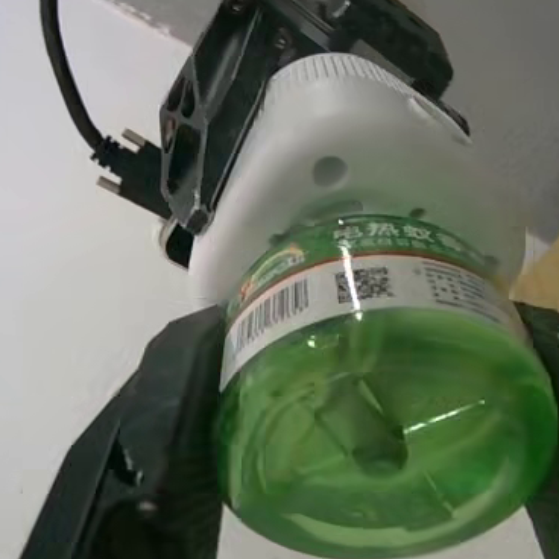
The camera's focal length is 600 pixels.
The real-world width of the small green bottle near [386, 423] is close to 3.8 cm.
